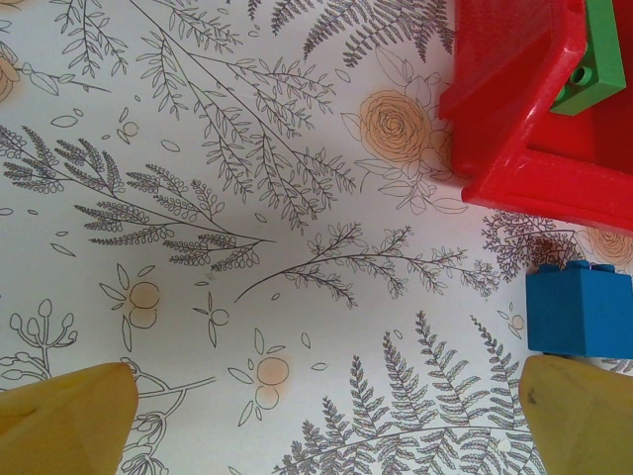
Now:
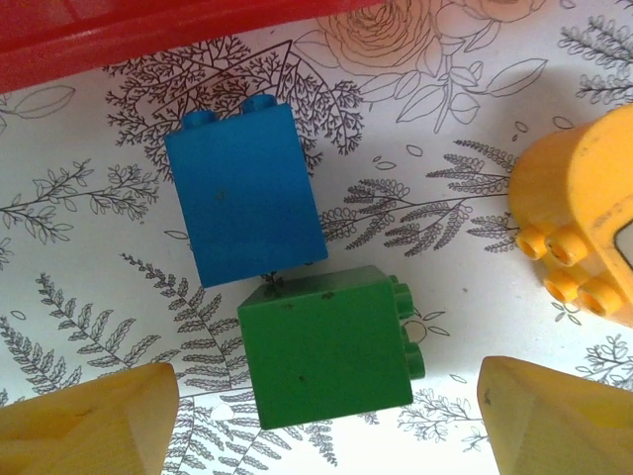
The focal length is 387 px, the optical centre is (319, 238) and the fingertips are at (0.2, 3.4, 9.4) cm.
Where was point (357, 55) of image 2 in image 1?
[601, 252]
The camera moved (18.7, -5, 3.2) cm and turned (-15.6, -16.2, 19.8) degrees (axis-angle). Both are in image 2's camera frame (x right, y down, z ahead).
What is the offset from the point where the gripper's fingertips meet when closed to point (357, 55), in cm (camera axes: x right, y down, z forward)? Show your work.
Match in image 1: (601, 252)
Lens distortion: small
Without the rotation = (601, 252) rotated by (15.6, 16.2, -19.8) degrees = (812, -31)
Shift in x = 812 - 357 = 455 px
Pixels from centre = 812 - 319 = 493 px
Depth = (focal length * move right - pixels from centre * move ahead) / shift = (387 * 18.7 - 493 * 3.2) / 455 = (7236.9 - 1577.6) / 455 = 5659.3 / 455 = 12.4 cm
Right of the camera = (x - centre x) * depth / focal length = (357 - 319) * 12.4 / 387 = 1.2 cm
Down from the camera = (y - centre y) * depth / focal length = (55 - 238) * 12.4 / 387 = -5.9 cm
From the fingertips = (right, down, depth) - fingertips = (1.2, -5.9, 12.4) - (0.2, 3.4, 9.4) = (1.0, -9.3, 3.0) cm
Between the fingers? no
